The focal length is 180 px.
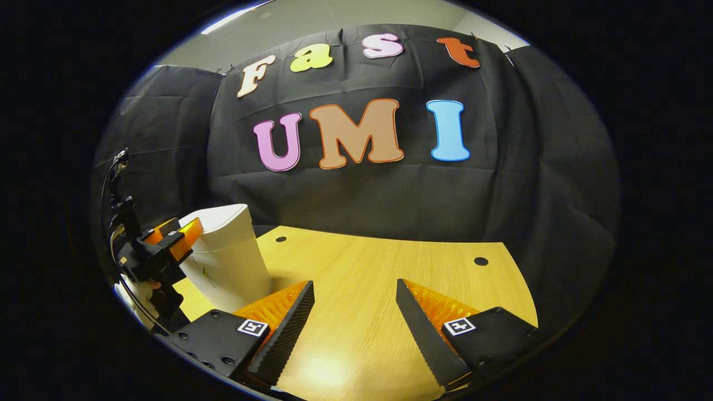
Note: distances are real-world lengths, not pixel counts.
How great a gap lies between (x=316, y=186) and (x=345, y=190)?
0.140m

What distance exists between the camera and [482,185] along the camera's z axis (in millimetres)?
616

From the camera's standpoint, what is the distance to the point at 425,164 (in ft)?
2.164

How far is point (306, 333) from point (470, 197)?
0.788 m

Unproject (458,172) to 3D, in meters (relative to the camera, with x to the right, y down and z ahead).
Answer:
(0.420, -0.211, 0.631)

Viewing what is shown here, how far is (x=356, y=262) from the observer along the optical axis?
24.41 inches

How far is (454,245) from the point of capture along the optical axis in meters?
0.664

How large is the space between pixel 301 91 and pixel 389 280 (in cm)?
96.7

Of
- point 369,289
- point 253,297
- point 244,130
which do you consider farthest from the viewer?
point 244,130

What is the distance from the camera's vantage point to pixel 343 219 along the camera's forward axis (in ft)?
2.813

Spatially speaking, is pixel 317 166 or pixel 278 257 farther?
pixel 317 166

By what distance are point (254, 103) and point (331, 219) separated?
0.863m

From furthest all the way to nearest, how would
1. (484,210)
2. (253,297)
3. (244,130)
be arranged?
1. (244,130)
2. (484,210)
3. (253,297)

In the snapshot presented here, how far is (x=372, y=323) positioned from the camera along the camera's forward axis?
1.163 ft

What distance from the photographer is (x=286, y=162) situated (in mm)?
805

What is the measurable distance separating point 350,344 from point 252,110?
1.195 metres

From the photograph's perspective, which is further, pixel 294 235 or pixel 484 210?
pixel 294 235

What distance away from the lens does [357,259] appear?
632 millimetres

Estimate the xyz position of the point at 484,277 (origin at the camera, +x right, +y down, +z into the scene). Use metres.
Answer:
(0.410, 0.210, 0.438)

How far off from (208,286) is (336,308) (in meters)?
0.317

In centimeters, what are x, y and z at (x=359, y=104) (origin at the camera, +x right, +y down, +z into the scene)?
(2.3, -53.2, 62.3)

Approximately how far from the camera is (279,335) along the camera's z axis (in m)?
0.069

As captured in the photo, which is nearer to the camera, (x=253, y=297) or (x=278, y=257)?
(x=253, y=297)
